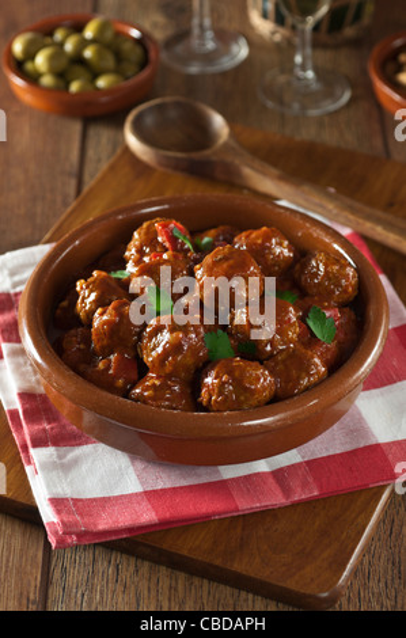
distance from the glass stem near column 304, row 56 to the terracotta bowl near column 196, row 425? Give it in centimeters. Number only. 54.1
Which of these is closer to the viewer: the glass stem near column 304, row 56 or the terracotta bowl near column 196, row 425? terracotta bowl
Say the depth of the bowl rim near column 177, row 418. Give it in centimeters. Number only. 67.5
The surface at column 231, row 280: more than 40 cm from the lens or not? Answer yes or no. Yes
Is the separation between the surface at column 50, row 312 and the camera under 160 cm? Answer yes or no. Yes
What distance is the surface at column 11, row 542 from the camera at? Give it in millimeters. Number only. 723
